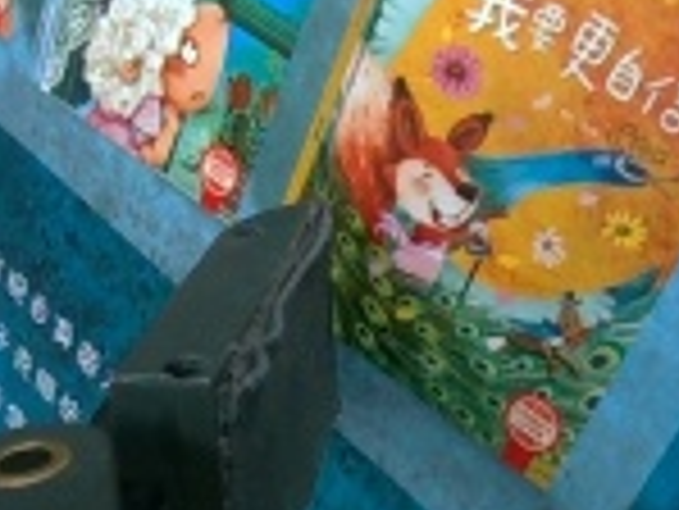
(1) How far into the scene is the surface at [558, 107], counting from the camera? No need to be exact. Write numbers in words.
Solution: Seventy-eight millimetres
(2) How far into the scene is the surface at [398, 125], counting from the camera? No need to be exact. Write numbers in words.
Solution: One hundred two millimetres
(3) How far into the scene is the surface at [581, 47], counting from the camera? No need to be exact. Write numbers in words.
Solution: Seventy-seven millimetres
